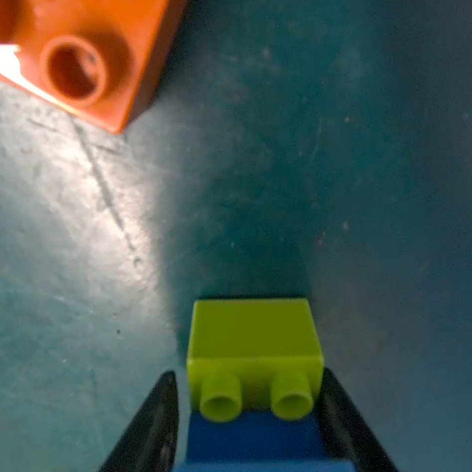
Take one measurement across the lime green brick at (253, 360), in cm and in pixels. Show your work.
Real span ≈ 3.1 cm
Edges: (186, 361), (323, 359)
Apparent span = sqrt((323 - 186)^2 + (361 - 359)^2) = 137 px
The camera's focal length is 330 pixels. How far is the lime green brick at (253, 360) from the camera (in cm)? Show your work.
Distance from the camera = focal length * real span / apparent span = 330 * 3.1 / 137 = 7.5 cm
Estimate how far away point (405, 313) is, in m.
0.098
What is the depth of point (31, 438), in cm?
11.3
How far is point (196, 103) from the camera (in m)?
0.073
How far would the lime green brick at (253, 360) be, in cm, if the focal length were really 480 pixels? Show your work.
Distance from the camera = focal length * real span / apparent span = 480 * 3.1 / 137 = 10.9 cm
